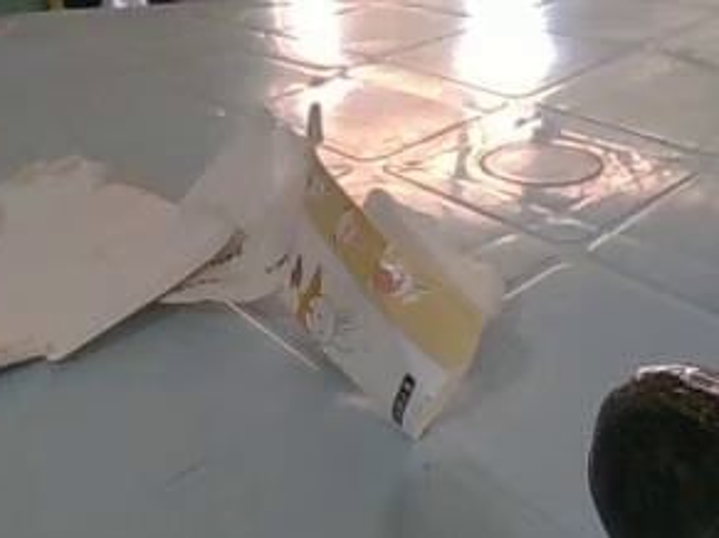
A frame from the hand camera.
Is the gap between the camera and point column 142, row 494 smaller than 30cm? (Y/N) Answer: Y.
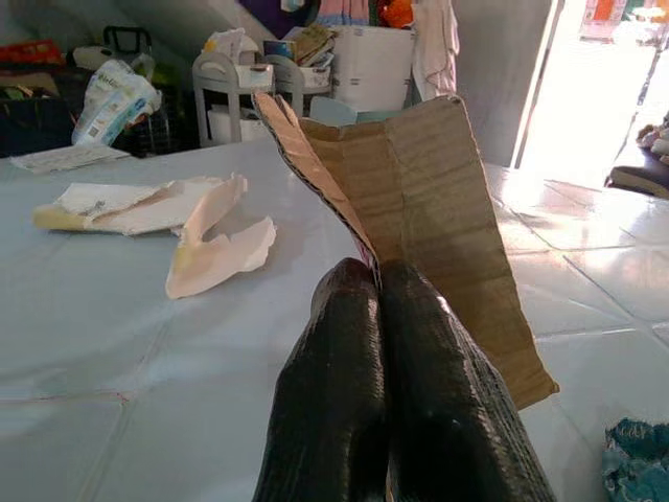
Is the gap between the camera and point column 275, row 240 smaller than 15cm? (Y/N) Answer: N.
